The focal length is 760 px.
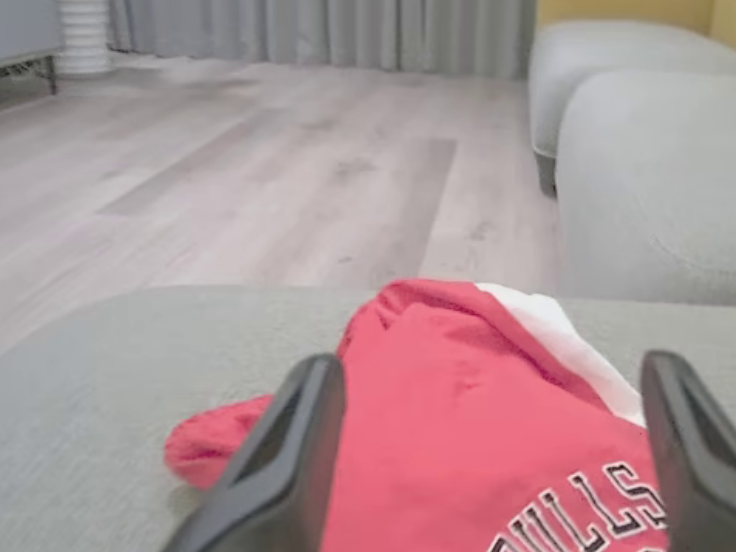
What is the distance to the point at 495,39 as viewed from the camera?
3.520m

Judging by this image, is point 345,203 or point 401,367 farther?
point 345,203

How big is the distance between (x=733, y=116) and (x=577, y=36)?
3.887 feet

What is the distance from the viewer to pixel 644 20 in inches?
101.80

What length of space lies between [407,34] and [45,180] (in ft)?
6.897

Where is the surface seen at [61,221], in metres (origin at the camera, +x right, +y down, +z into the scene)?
(-0.618, -0.108, 1.658)

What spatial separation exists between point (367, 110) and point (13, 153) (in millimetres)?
1134

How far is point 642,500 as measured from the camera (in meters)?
0.217

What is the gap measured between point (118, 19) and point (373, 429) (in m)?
3.966

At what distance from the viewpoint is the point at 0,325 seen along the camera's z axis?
4.076 ft

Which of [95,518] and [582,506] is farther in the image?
[95,518]

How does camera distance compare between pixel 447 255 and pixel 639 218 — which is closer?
pixel 639 218

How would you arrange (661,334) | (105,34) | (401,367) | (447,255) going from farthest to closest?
(105,34) > (447,255) > (661,334) > (401,367)

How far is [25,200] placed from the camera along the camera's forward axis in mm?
1788

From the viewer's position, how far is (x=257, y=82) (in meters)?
3.219

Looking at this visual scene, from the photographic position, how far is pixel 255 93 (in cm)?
296.5

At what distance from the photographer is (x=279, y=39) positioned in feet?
12.181

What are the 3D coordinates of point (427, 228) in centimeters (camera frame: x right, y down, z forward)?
(13.1, -10.2, 162.6)

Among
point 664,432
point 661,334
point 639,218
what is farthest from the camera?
point 639,218

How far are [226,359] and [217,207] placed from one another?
1.397 metres

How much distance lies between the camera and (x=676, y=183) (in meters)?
0.761

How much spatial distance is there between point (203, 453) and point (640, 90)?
1126 millimetres

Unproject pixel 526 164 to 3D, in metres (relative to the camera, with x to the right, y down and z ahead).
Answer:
(0.449, -0.315, 2.108)
